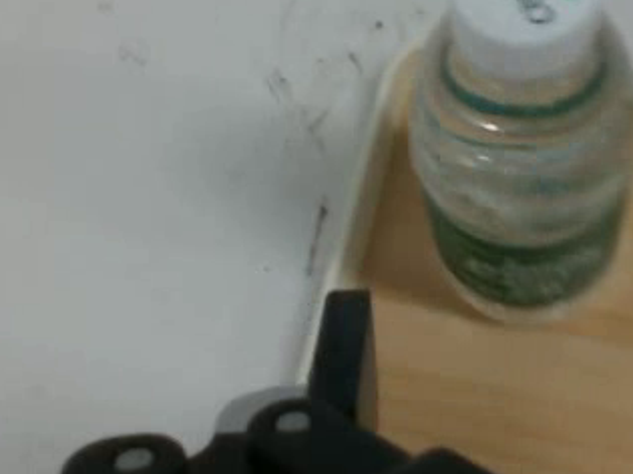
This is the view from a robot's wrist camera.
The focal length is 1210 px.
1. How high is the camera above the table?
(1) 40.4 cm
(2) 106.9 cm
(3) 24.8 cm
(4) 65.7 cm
(1) 40.4 cm
